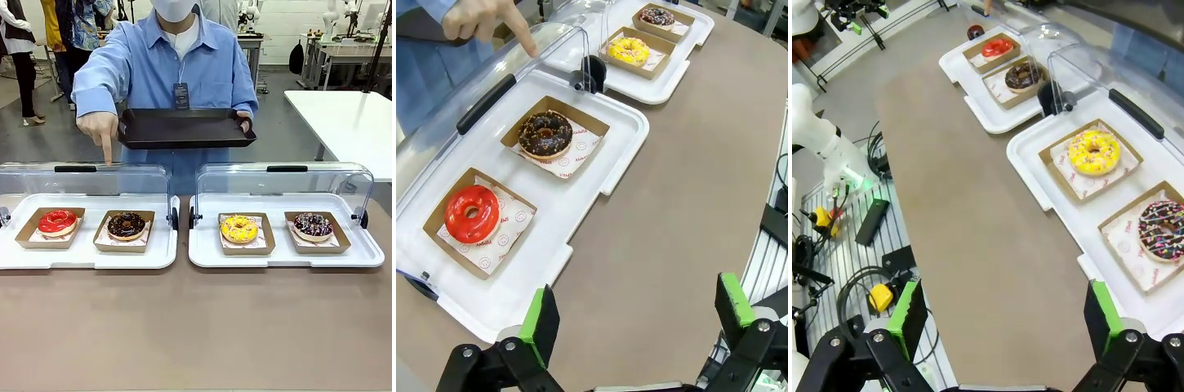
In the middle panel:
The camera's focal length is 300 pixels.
What's the distance from my viewpoint to the table seen at x=675, y=204? Answer in centimetres. A rough figure will do. Spell it out. -> fifty-one centimetres
What's the camera depth reading for the point at x=531, y=199? Answer in centimetres. A rough figure will do. Spell it out. -> forty-six centimetres
Does the camera see the point at x=735, y=75 at a greater distance than the point at x=589, y=284? -> yes
What's the as-the-crow-flies distance from the table seen at x=675, y=204 to the point at x=398, y=251? Answer in centimetres. A rough figure will do. Spell it out. -> forty-seven centimetres
More than 90 centimetres between the camera and the point at x=399, y=322? -> no
depth from camera for the point at x=675, y=319
Answer in centimetres. A rough figure will do. Spell it out. -> forty-one centimetres
